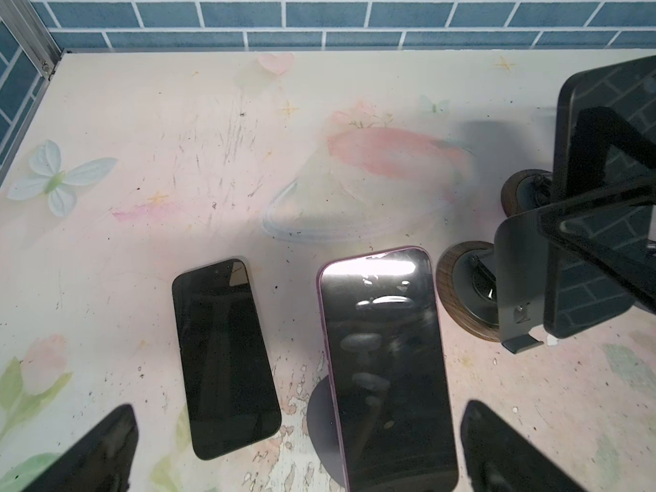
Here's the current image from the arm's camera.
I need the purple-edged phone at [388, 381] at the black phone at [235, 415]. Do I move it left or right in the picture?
left
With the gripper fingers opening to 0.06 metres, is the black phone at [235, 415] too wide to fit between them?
Yes.
